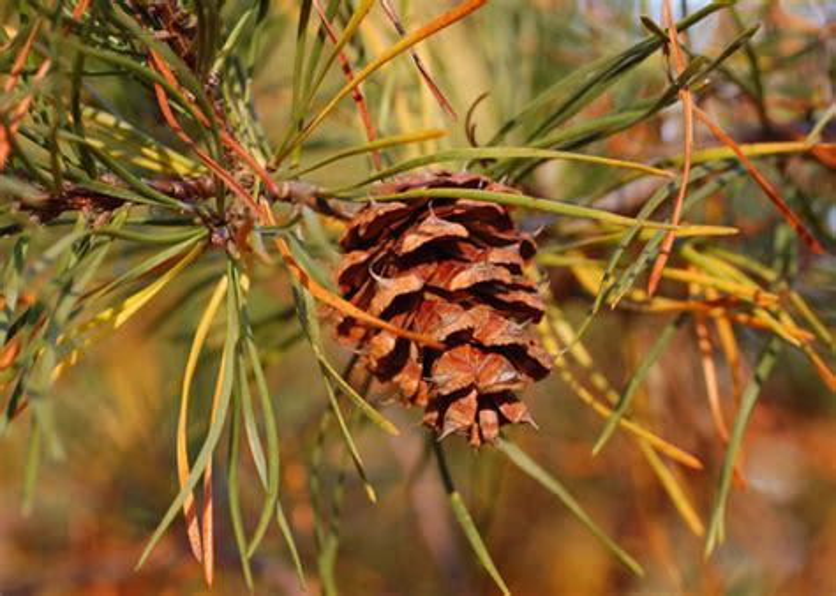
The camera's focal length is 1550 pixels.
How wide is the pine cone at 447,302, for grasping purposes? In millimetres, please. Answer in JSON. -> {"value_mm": 37}
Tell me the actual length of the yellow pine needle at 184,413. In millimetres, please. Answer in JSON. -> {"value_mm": 46}
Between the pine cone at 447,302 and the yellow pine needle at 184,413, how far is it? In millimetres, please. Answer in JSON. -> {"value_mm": 49}
